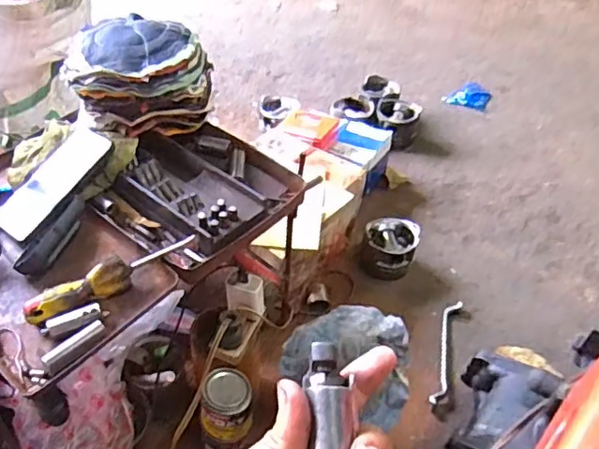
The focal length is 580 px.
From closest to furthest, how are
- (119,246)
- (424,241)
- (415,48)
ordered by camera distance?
(119,246) < (424,241) < (415,48)

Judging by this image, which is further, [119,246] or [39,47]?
[39,47]

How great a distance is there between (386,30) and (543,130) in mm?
579

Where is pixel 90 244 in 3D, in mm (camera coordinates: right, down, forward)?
(-246, 23, 647)

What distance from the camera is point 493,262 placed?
3.907ft

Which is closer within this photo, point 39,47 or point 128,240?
point 128,240

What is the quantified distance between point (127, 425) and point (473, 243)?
30.42 inches

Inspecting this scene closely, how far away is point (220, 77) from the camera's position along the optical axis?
1.63 metres

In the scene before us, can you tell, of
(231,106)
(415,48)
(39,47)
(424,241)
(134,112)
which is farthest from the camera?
(415,48)

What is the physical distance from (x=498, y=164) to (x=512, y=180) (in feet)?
0.18

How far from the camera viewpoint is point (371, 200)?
1.28 metres

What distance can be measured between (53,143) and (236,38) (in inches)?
46.80

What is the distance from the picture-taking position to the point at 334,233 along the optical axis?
108.3 cm

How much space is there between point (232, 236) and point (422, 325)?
52.1cm

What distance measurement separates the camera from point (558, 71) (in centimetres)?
171.7

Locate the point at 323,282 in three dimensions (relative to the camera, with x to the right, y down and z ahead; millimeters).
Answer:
(39, 110, 1107)

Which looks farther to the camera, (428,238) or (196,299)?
(428,238)

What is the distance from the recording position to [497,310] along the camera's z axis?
3.615 feet

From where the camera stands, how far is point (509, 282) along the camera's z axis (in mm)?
1158

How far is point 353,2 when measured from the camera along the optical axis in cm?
200.5

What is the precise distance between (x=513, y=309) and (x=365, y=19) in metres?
1.14

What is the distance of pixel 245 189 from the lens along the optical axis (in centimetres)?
69.4

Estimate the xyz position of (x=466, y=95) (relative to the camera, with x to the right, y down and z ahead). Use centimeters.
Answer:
(39.7, -31.9, 159.2)
